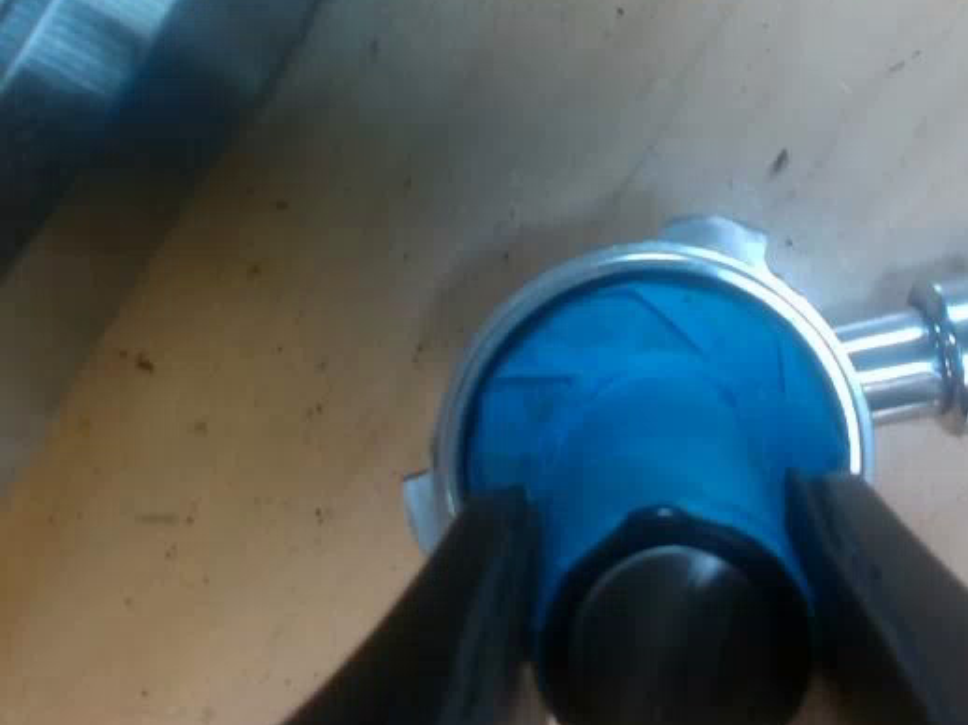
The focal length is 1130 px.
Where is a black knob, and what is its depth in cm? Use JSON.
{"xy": [679, 638], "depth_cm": 9.1}
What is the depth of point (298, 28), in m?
0.173
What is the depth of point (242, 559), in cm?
18.0
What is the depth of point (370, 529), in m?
0.181
